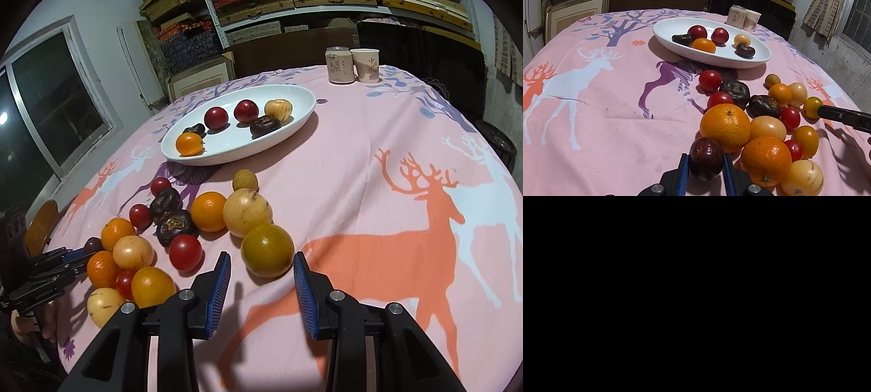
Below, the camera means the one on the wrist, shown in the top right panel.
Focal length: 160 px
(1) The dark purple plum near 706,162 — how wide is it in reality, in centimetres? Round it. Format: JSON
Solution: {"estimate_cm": 2}
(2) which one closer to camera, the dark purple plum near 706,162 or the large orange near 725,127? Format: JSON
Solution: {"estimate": "dark purple plum"}
